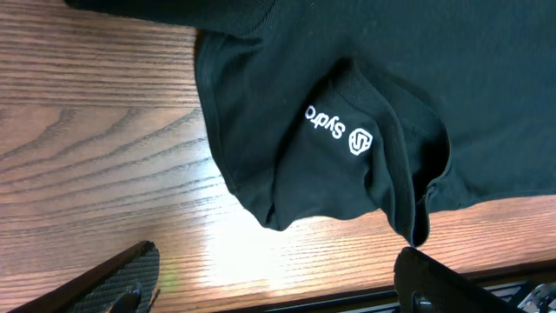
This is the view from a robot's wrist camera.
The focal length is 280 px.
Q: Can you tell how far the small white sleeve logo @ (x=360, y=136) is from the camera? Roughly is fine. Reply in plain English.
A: The camera is separated from the small white sleeve logo @ (x=360, y=136) by 17 centimeters.
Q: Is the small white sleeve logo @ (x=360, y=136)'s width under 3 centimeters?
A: Yep
